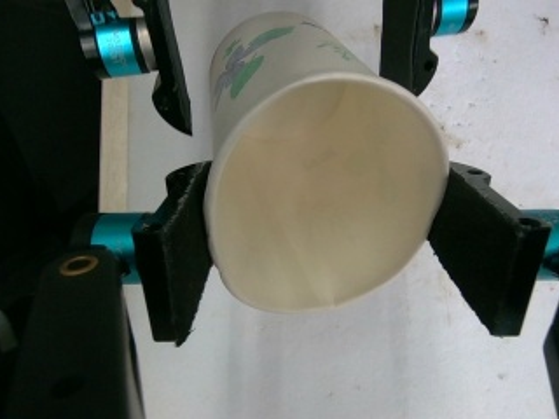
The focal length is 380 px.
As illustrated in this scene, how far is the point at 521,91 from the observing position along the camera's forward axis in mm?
231

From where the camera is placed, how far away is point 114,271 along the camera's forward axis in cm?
6.9

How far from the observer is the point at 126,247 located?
0.079 m

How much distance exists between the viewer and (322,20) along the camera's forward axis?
222 millimetres

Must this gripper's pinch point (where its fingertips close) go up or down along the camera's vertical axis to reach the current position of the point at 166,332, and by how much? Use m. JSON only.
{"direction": "down", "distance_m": 0.020}

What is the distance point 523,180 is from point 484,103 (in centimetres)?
5.2

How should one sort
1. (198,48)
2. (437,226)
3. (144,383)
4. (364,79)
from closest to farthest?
(364,79)
(437,226)
(144,383)
(198,48)

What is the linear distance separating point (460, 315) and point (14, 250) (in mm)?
322

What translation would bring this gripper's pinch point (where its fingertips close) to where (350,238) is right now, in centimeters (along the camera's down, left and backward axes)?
(0.3, -1.0, -0.8)

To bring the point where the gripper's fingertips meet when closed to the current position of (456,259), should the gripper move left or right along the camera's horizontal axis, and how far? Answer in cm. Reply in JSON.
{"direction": "right", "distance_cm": 3.2}

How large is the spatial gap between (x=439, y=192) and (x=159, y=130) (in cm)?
15.0

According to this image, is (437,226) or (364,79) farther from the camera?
(437,226)

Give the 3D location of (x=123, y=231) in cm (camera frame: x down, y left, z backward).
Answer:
(0.5, 3.3, -8.1)

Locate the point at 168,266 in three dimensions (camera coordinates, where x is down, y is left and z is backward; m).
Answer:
(0.011, 0.022, -0.075)

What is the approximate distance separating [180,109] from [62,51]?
0.829 feet

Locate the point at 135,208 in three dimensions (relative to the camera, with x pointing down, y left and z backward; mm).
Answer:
(0, 72, -192)

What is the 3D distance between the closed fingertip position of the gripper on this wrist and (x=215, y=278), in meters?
0.094

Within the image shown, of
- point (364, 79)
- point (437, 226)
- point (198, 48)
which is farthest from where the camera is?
point (198, 48)

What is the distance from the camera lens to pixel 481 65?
0.231 meters

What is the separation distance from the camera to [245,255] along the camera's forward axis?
103 mm

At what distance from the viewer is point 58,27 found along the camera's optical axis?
0.314 metres

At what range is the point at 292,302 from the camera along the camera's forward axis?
0.107m

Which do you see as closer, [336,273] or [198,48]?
[336,273]

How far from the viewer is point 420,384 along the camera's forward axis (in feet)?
0.634

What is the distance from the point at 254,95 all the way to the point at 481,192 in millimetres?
56

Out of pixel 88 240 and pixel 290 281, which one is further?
pixel 290 281
